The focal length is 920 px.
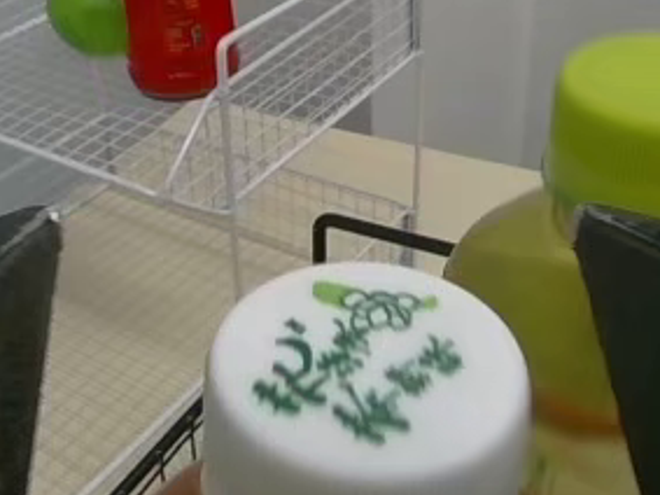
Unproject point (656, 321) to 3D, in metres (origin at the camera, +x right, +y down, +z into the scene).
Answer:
(0.029, 0.006, 0.088)

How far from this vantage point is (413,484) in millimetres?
71

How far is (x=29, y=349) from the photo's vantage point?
0.087 metres

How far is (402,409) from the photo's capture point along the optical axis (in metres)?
0.074

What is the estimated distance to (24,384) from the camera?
3.33 inches

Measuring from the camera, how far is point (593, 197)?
123 millimetres

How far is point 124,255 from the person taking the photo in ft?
2.055

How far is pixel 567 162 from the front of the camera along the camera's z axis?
124 millimetres

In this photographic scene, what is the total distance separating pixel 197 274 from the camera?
1.998 feet

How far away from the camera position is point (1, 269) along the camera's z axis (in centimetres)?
8.0

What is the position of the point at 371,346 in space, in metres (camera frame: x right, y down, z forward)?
(0.004, 0.009, 0.084)

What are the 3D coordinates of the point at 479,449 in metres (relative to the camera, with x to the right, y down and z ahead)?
(0.011, 0.015, 0.072)

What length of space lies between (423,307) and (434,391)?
0.012m
